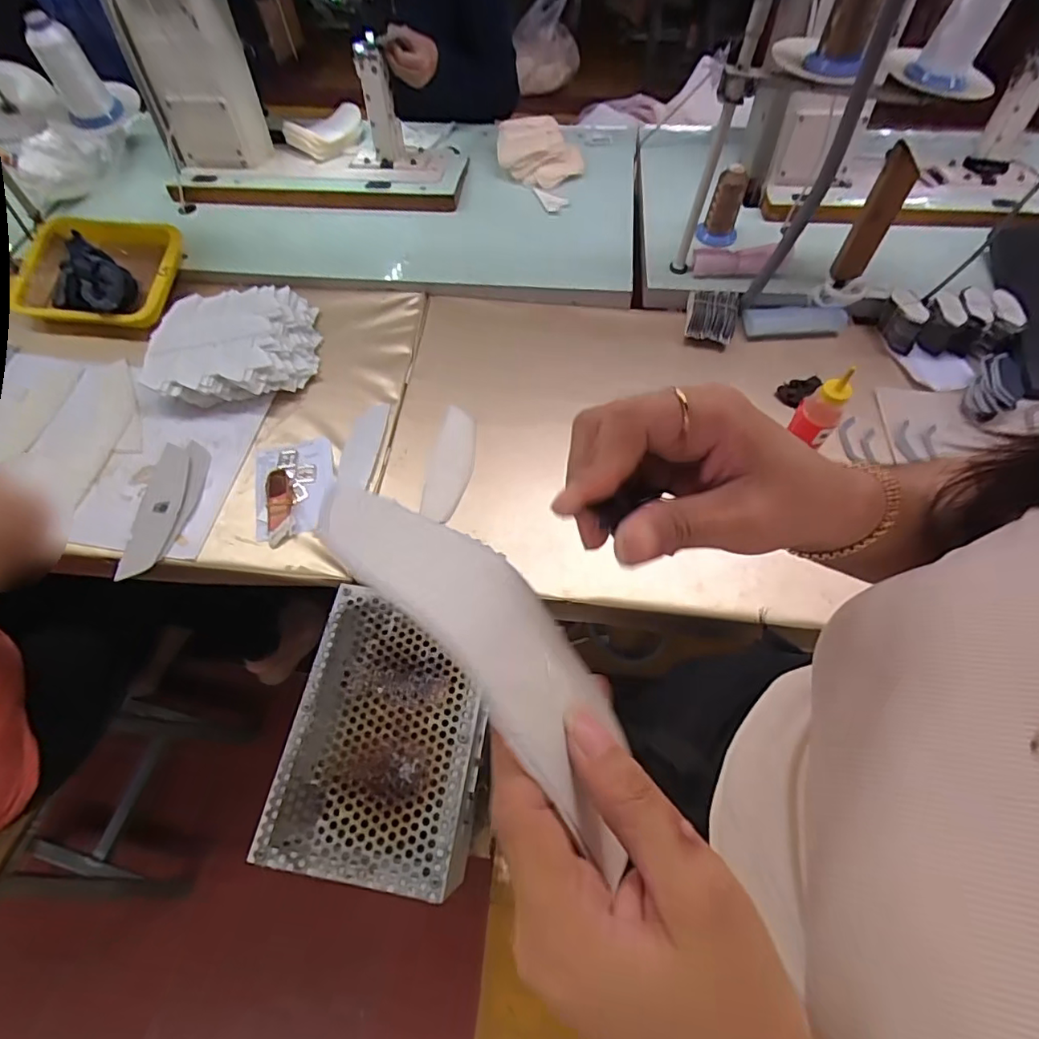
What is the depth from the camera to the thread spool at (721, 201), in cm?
89.8
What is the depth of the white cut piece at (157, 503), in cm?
71.8
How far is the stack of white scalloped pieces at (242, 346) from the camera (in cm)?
82.0
